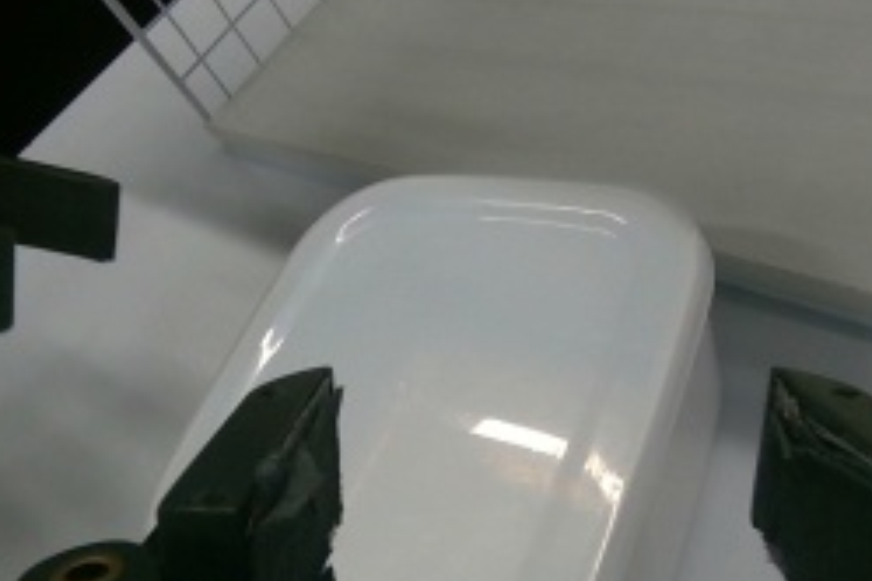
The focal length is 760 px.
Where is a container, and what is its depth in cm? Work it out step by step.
Location: (495, 302)
Opposite edges: (230, 365), (689, 517)
Apparent span = √((689 − 230)² + (517 − 365)²) = 484 px
Physical span ≈ 12.0 cm
Distance = focal length × physical span ÷ apparent span = 760 × 12.0 ÷ 484 = 18.8 cm
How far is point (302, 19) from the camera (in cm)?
39.0
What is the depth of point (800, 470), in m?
0.089
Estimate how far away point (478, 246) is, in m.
0.183
